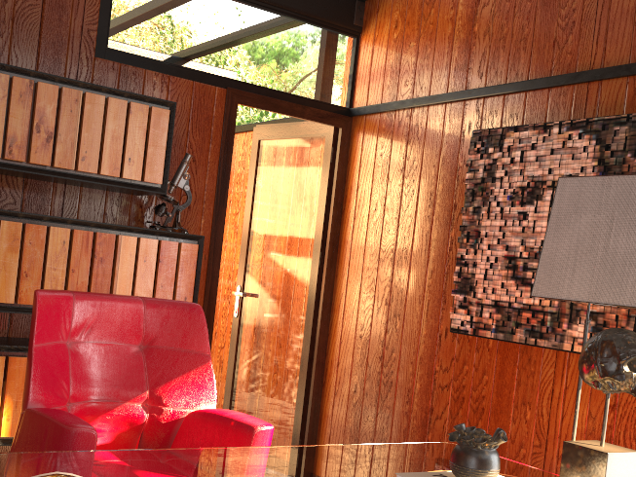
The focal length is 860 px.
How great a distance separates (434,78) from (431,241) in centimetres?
77

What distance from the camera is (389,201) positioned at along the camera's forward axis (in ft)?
13.9

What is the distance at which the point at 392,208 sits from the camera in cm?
420

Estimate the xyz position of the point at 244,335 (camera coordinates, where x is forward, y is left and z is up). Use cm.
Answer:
(491, 42, -55)

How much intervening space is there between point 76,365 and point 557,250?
149cm

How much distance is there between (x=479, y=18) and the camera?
3.87m

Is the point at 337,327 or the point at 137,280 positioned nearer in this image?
the point at 137,280

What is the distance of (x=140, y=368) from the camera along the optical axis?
273 cm

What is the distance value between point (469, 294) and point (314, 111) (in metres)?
1.35

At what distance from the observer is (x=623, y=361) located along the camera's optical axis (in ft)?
6.10

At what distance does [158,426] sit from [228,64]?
2041 mm

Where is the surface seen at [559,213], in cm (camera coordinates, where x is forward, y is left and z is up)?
(194, -54, 5)

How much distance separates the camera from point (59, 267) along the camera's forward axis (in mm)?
3366

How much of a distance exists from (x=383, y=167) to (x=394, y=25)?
0.71 meters

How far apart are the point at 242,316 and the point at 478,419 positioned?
1.78 meters

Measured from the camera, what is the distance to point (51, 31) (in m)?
3.65

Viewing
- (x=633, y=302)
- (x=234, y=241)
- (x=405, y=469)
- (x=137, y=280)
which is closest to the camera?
(x=633, y=302)

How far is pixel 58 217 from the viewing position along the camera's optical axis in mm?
3377

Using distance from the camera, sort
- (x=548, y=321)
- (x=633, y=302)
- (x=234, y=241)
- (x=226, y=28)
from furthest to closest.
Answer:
1. (x=234, y=241)
2. (x=226, y=28)
3. (x=548, y=321)
4. (x=633, y=302)

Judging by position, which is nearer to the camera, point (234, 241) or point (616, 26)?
point (616, 26)

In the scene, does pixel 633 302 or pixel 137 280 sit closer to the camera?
pixel 633 302

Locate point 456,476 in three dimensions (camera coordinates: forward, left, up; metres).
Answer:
(1.74, -0.28, -0.48)

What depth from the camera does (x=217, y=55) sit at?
4122 millimetres
